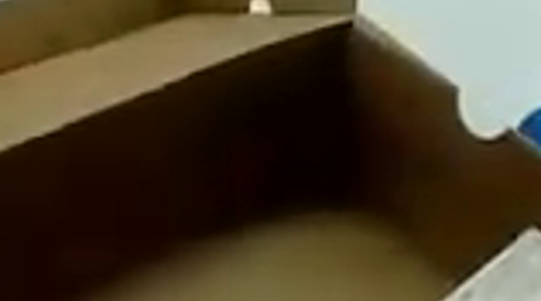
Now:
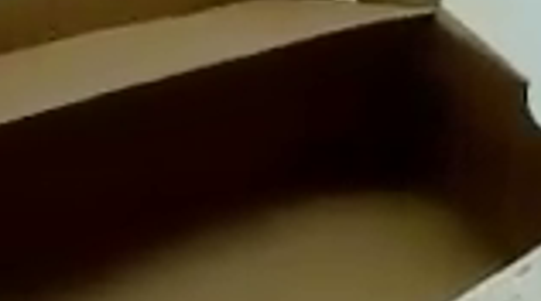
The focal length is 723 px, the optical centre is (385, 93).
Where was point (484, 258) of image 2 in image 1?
[427, 282]
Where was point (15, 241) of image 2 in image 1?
out of view
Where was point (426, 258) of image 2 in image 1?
[368, 284]
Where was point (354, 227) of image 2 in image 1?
[289, 257]
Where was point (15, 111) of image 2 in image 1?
out of view
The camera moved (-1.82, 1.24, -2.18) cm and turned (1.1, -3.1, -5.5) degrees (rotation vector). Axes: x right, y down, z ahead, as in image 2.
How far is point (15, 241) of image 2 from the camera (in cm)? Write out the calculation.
Match in image 1: out of view, so can't triangulate
Depth ≈ 25.0 cm
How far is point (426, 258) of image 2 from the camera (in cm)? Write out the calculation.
Match in image 1: (368, 284)
Lens distortion: small
With the camera's turn undone = (368, 284) rotated by (-1.1, 3.1, 5.5) degrees = (388, 298)
Parallax in y = 298 - 258 = 40 px
Pixels from centre = 298 - 93 = 205 px
Depth = (focal length * move down - pixels from centre * move ahead) / parallax = (723 * 1.24 - 205 * (-2.18)) / 40 = (896.52 - (-446.9)) / 40 = 1343.42 / 40 = 33.6 cm
